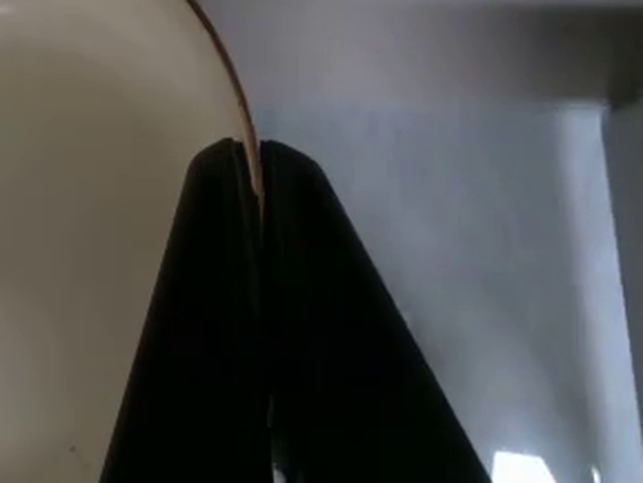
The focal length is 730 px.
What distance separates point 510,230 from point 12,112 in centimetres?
52.2

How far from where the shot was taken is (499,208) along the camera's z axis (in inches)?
24.20

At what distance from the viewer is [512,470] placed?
0.666 meters

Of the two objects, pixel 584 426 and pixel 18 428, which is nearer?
pixel 18 428

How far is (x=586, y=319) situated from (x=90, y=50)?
22.07 inches

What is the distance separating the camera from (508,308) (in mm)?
644

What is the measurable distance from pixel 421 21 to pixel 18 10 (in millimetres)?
430

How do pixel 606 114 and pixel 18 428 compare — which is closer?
pixel 18 428

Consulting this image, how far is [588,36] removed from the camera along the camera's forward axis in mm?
532

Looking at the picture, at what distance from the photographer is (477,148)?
0.580 meters

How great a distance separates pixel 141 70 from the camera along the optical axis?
152mm

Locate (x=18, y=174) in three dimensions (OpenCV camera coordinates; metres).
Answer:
(-0.070, -0.015, 0.158)

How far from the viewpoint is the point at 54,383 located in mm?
159

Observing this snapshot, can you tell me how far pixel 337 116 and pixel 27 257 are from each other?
1.401 feet

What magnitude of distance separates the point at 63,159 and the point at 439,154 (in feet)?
1.494

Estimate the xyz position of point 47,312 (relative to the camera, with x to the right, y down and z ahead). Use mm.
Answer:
(-63, 17, 159)

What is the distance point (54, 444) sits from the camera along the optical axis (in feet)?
0.518

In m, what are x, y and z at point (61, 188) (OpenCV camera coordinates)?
(-0.059, -0.012, 0.158)

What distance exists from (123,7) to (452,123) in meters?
0.443

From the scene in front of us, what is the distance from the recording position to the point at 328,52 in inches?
21.75

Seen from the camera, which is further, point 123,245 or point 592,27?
point 592,27
